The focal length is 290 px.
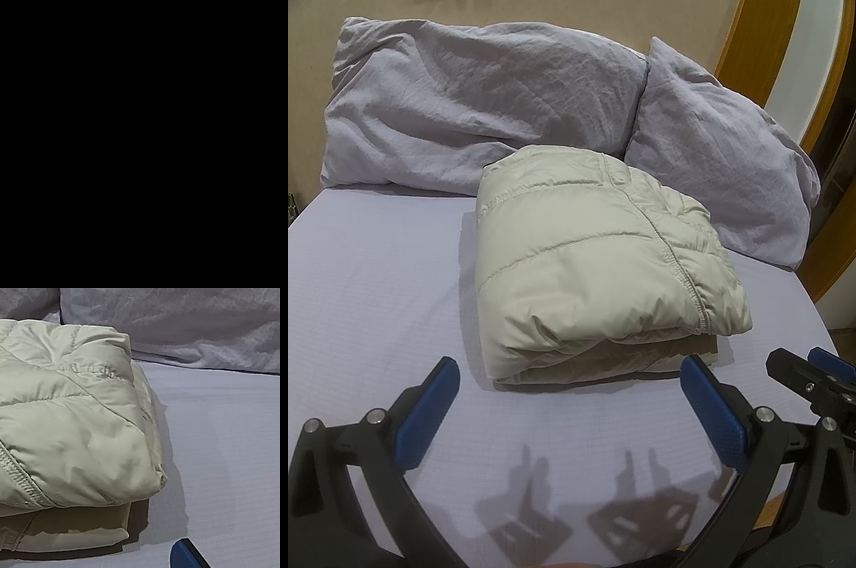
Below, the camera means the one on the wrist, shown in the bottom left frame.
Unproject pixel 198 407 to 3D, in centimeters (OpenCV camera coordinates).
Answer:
(8.0, -2.8, 39.2)

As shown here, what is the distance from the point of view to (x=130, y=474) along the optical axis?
0.21m

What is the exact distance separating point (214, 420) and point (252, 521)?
147 mm

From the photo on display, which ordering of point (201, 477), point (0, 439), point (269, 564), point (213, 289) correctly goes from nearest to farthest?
point (0, 439), point (269, 564), point (201, 477), point (213, 289)

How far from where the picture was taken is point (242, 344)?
443 millimetres

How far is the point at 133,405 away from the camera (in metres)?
0.24

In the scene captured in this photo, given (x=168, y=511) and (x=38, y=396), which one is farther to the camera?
(x=168, y=511)

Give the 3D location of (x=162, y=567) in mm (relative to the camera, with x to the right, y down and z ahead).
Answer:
(25, 120, 235)

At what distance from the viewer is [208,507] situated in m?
0.28

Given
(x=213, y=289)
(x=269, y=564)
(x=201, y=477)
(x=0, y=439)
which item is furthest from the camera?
(x=213, y=289)

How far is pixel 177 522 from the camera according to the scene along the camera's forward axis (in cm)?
27.0

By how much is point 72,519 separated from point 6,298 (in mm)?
365

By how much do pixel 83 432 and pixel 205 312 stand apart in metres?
0.31

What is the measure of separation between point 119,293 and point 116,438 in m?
0.28

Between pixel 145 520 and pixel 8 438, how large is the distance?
5.93 inches

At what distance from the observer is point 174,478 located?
1.004ft

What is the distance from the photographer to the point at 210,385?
43.0cm

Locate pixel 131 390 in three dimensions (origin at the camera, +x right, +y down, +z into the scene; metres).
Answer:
(-0.007, -0.033, 0.257)

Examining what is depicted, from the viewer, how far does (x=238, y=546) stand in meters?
0.25

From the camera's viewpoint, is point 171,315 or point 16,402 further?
point 171,315

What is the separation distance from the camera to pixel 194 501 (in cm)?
28.7

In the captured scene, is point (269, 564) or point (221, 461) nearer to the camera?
point (269, 564)

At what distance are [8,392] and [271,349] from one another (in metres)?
0.42
